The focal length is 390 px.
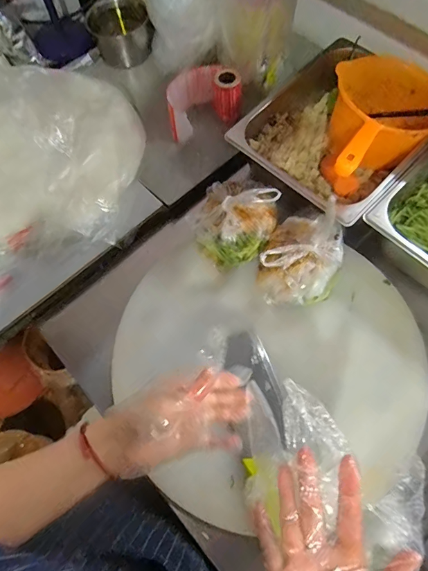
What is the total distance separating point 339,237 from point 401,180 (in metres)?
0.136

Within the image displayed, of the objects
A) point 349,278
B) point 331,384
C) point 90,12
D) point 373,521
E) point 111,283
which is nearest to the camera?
point 373,521

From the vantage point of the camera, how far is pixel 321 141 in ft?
2.278

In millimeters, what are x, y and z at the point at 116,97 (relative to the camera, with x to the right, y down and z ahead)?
(-195, -375, 773)

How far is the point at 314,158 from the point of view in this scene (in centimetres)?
69.2

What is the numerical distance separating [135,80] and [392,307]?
718mm

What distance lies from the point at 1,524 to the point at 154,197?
1.718 ft

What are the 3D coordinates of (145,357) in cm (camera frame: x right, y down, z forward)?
(-11.0, 11.5, 61.9)

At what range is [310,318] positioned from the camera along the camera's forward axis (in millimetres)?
615

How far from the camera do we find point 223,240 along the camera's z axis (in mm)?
617

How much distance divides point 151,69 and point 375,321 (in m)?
0.705

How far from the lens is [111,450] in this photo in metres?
0.359

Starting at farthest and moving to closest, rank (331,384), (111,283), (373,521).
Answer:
(111,283), (331,384), (373,521)

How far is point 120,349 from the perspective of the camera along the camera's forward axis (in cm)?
62.2

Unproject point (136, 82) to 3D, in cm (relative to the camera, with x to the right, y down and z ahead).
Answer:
(-17.4, -45.3, 86.8)

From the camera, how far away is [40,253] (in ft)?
1.975

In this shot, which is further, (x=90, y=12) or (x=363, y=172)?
(x=90, y=12)

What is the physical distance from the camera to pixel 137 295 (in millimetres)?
644

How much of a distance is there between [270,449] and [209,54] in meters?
0.751

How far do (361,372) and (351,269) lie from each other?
0.168 meters

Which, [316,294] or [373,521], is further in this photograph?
[316,294]

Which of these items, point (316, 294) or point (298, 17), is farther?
point (298, 17)

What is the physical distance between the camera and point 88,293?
2.238ft
